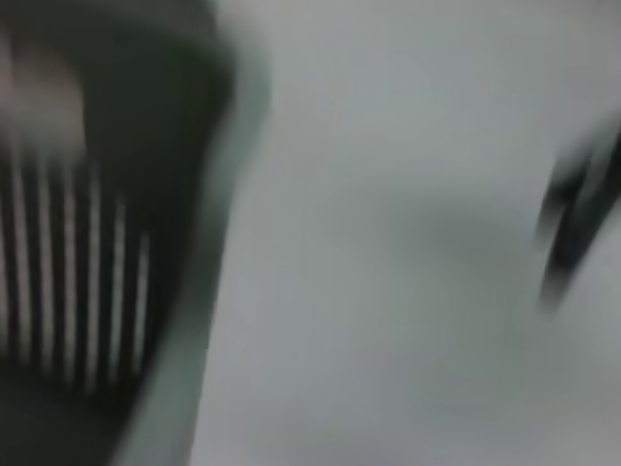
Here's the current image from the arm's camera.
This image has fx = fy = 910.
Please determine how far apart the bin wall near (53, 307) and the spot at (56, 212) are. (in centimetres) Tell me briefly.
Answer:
Somewhere around 5.3 cm.
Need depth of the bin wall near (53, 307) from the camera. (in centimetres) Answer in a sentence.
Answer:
I'd estimate 38.0 cm.
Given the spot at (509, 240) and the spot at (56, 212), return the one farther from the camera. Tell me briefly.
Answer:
The spot at (509, 240).
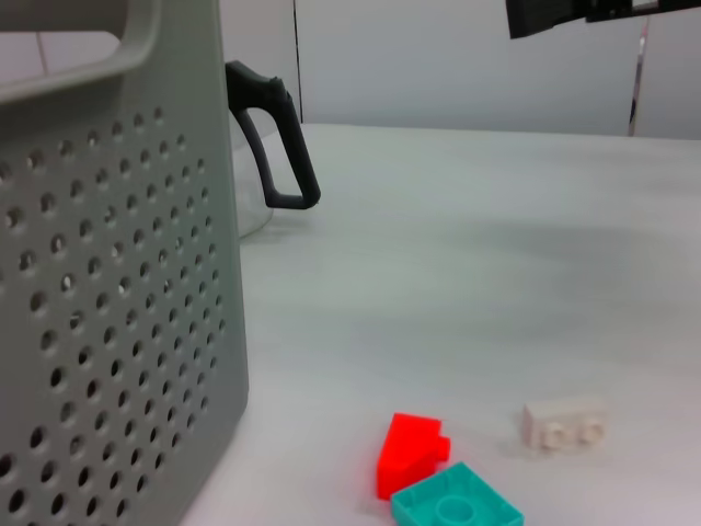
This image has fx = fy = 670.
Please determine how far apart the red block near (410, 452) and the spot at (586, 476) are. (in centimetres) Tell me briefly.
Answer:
Somewhere around 6.8 cm.
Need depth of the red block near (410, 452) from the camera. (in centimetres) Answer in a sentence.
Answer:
I'd estimate 24.7 cm.
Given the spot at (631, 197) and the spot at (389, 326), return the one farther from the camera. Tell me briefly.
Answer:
The spot at (631, 197).
